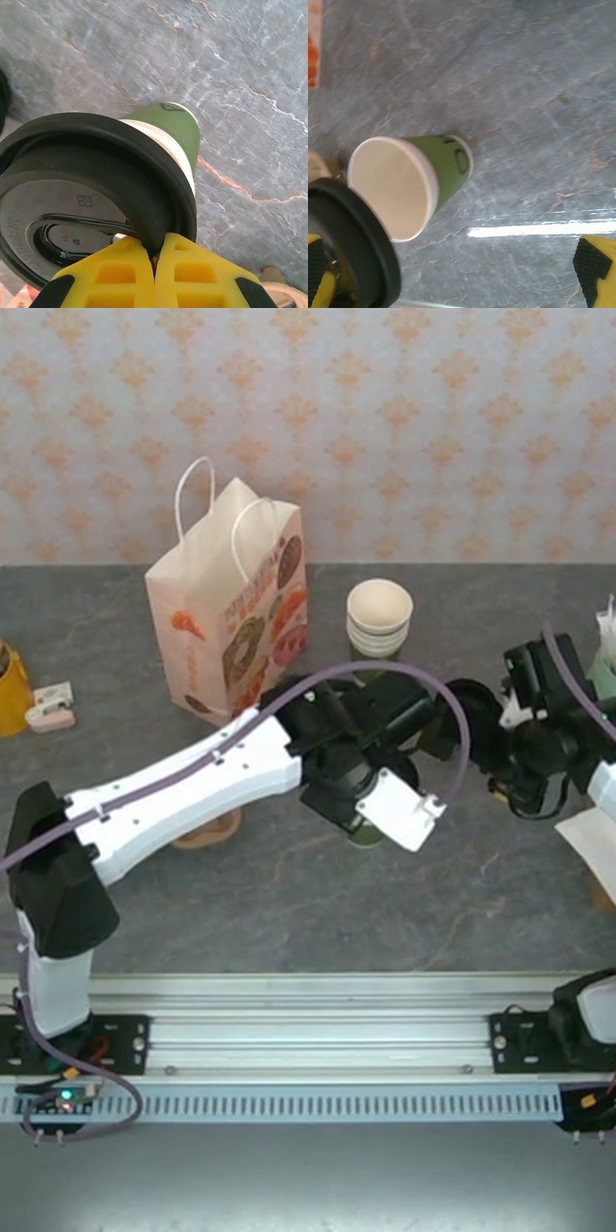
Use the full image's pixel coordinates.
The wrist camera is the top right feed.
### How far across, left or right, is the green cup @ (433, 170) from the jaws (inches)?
0.5 inches to the left

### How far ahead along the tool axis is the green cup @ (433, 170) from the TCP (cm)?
10.2 centimetres

